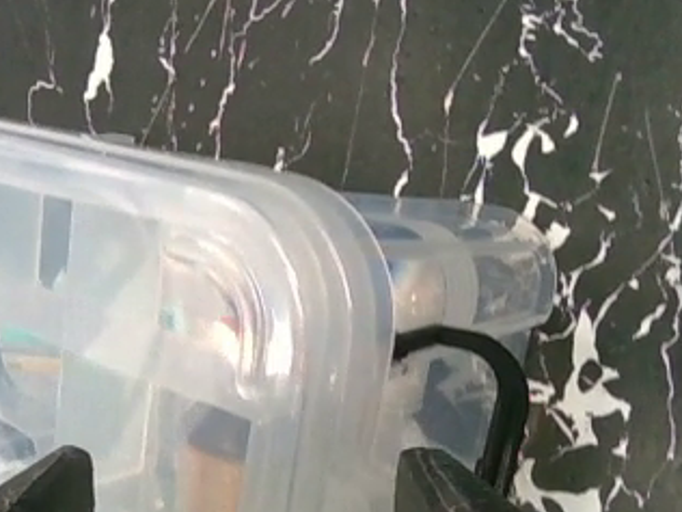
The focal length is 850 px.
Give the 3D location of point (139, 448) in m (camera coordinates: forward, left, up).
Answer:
(0.169, 0.042, -0.039)

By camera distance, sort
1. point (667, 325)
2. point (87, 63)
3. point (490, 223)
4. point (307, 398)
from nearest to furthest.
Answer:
point (307, 398)
point (667, 325)
point (490, 223)
point (87, 63)

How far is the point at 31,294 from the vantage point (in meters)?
0.184

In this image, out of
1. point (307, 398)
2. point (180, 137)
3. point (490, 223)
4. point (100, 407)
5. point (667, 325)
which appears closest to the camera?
point (307, 398)

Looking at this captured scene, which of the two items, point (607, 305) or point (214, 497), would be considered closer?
point (214, 497)

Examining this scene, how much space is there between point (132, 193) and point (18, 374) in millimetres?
60

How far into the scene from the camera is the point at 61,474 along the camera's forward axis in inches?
4.85

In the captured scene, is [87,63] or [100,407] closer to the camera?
[100,407]

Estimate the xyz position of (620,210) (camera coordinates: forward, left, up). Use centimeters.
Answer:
(24.2, -7.7, 1.2)

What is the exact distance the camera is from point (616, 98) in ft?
0.796

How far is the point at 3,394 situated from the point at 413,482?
113mm

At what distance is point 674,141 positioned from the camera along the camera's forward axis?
234 mm

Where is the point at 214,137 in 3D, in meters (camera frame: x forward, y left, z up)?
(0.321, 0.047, 0.043)

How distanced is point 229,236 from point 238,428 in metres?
0.035

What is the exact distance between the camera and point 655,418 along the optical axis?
23.7 cm

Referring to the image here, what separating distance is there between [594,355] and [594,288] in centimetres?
1.9

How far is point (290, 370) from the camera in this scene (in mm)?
144

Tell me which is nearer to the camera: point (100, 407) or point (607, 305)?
point (100, 407)

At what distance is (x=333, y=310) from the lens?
0.469 feet

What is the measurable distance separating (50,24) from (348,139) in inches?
6.30

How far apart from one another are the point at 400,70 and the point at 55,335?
0.147 metres

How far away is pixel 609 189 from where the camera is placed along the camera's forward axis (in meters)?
0.243

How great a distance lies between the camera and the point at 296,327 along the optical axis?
0.142 metres
